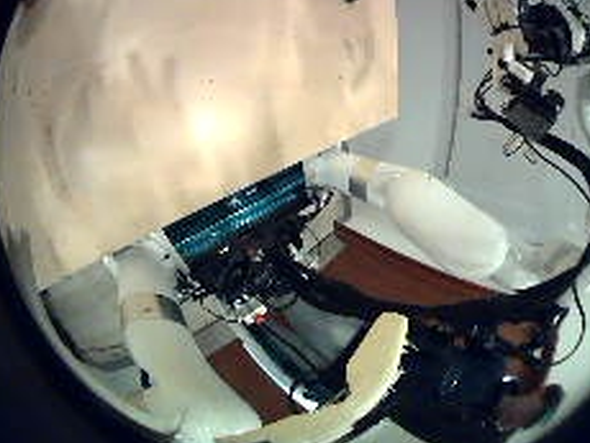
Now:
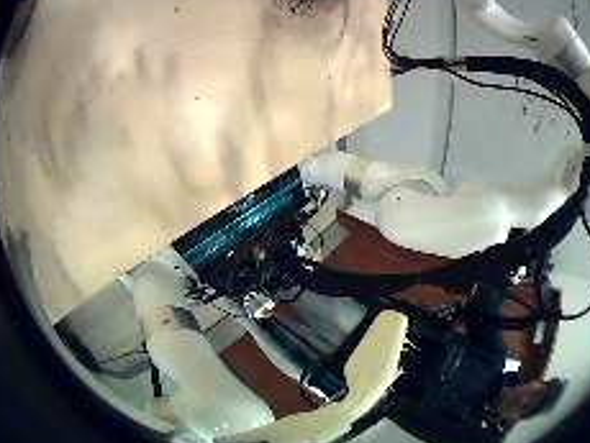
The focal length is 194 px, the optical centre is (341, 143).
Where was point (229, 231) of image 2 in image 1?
[225, 226]
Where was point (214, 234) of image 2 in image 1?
[209, 226]
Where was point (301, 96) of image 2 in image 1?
[308, 94]
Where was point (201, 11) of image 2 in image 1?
[218, 1]
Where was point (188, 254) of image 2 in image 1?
[180, 245]
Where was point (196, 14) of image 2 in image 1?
[213, 3]
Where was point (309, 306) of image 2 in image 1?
[302, 316]
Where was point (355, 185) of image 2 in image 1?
[360, 187]
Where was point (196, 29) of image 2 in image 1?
[212, 17]
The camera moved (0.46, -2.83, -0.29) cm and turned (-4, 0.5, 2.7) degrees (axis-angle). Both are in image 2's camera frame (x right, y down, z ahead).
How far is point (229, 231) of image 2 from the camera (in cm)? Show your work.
Same point in image 1: (225, 226)
Lens distortion: too large to triangulate
Depth ≈ 34.8 cm
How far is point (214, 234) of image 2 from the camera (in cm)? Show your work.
Same point in image 1: (209, 226)
Lens distortion: too large to triangulate
Depth ≈ 32.2 cm
